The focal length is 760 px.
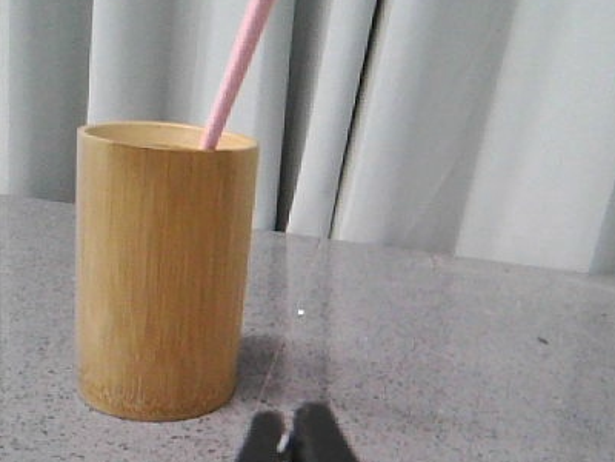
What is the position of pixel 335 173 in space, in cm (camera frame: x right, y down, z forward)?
(2.6, -5.3, 69.7)

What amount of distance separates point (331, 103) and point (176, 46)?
0.160m

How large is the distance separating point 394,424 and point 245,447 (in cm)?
28.7

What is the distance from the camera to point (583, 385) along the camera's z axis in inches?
17.49

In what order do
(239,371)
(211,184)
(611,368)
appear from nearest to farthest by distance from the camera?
(211,184) → (239,371) → (611,368)

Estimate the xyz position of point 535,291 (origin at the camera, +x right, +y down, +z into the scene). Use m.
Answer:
(0.183, 0.049, 0.612)

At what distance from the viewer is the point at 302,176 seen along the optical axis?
701 millimetres

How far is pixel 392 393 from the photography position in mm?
405

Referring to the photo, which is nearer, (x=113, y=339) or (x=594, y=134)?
(x=113, y=339)

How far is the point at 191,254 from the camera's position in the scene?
327 mm

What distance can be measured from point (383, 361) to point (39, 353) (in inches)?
7.67

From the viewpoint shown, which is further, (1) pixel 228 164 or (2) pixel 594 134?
(2) pixel 594 134

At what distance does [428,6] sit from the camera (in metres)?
0.650

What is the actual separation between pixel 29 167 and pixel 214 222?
46.8 centimetres

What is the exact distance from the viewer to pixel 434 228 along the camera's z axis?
0.724 metres

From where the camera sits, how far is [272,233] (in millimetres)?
698

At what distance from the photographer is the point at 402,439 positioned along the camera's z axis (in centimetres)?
35.8

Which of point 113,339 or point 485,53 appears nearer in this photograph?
point 113,339

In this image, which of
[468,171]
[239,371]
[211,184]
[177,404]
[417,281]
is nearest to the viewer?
[211,184]

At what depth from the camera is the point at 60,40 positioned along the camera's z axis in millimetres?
714

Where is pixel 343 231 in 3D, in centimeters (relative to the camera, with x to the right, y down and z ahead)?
(3.4, 0.1, 70.3)

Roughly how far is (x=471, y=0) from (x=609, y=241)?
243mm

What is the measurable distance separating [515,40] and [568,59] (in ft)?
0.157
